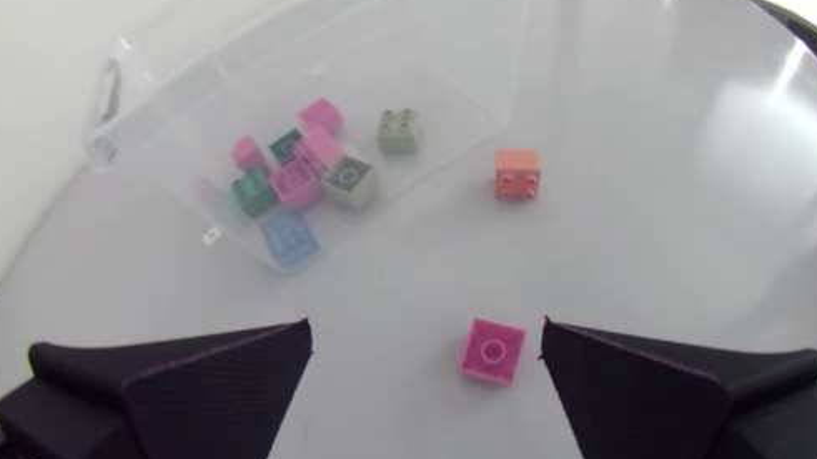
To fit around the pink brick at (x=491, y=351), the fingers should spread 1.2 inches.
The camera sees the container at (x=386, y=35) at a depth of 6.3 inches.
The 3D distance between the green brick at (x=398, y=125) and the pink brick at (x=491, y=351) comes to 5.7 inches.
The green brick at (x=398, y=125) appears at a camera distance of 8.9 inches.
